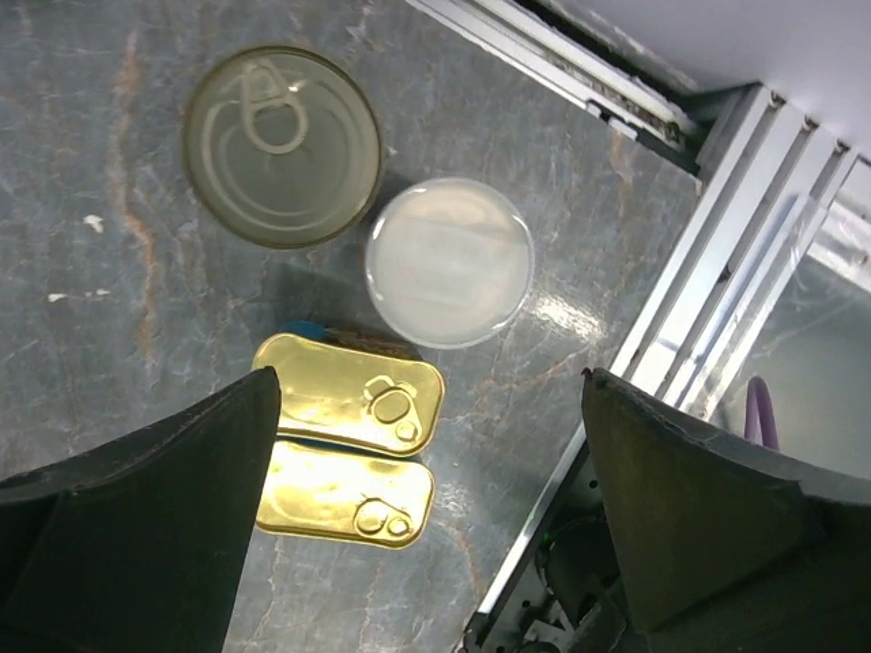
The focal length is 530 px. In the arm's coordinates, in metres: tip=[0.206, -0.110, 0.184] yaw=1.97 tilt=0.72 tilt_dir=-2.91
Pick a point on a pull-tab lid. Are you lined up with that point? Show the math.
Pull-tab lid: at (282, 142)
Going straight down, the gripper lands at: (408, 343)
Offset right in the picture ≈ -0.046 m
Offset up in the picture ≈ 0.077 m
Picture right, in the arm's axes = (cos(yaw), sin(yaw)) = (cos(1.97), sin(1.97)) = (-0.389, 0.921)
Picture up, in the arm's axes = (-sin(yaw), cos(yaw)) = (-0.921, -0.389)
Move = offset right · picture right + offset up · picture up = -0.046 · (-0.389, 0.921) + 0.077 · (-0.921, -0.389) = (-0.053, -0.072) m
Target = tip + move = (0.206, -0.110) + (-0.053, -0.072) = (0.153, -0.182) m
Distance to move = √((-0.053)² + (-0.072)²) = 0.089 m
Lined up (within 0.02 m)? 0.089 ≥ 0.02, so no
